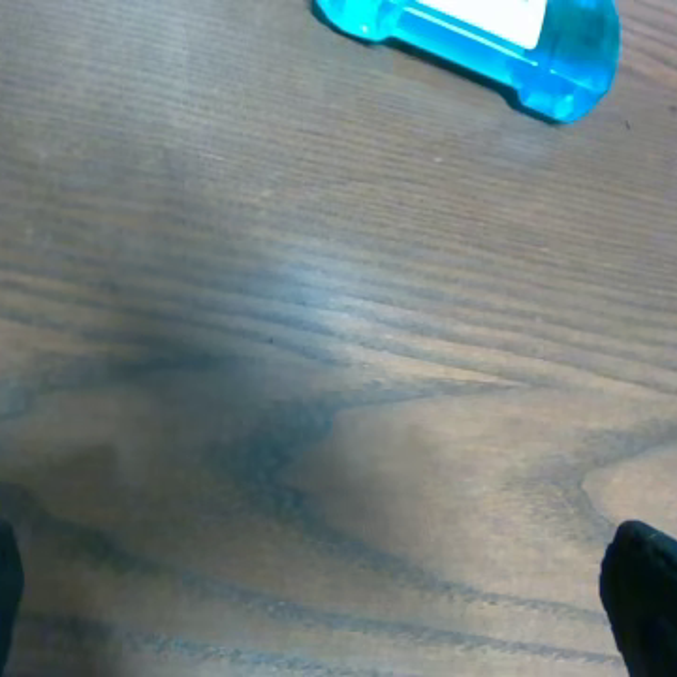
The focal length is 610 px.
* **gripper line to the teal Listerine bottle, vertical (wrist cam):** Up: 72mm.
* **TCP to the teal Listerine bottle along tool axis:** 208mm.
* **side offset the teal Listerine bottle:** Right: 96mm.
